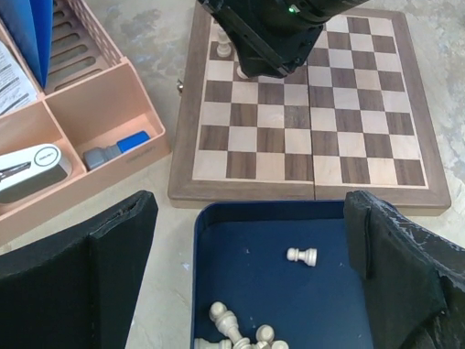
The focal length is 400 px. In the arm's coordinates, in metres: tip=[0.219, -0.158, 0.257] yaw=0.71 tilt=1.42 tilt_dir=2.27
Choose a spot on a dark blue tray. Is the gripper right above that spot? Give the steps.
Dark blue tray: at (290, 296)
Spot straight below the gripper: (245, 310)
Error right in the image ≈ 0.042 m
Error up in the image ≈ 0.013 m
Image right, in the arm's axes = (cos(yaw), sin(yaw)) = (cos(0.71), sin(0.71)) = (0.758, 0.652)
Image up, in the arm's axes = (-sin(yaw), cos(yaw)) = (-0.652, 0.758)
Move = error right * image right + error up * image up = 0.042 * (0.758, 0.652) + 0.013 * (-0.652, 0.758) = (0.023, 0.037) m
Target = tip + move = (0.219, -0.158) + (0.023, 0.037) = (0.242, -0.121) m
Length of the move = sqrt(0.023^2 + 0.037^2) = 0.044 m
Lined up (within 0.02 m)? 0.044 >= 0.02, so no
